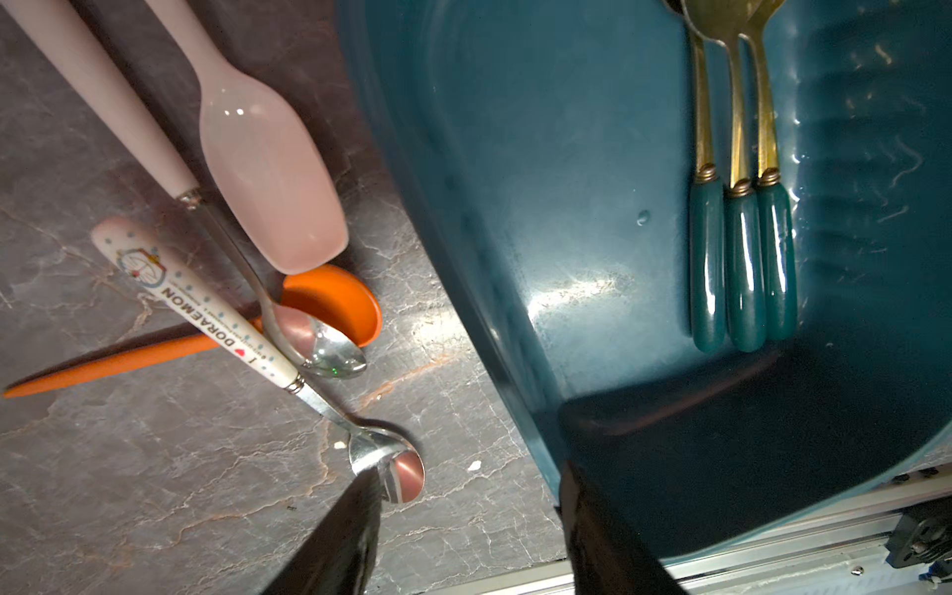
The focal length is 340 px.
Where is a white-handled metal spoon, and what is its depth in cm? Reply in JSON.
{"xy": [378, 449], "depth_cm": 17.6}
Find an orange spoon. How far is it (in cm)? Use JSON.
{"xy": [325, 292], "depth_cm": 13.6}
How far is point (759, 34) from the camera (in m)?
0.12
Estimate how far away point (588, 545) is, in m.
0.07
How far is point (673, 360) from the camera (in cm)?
18.1
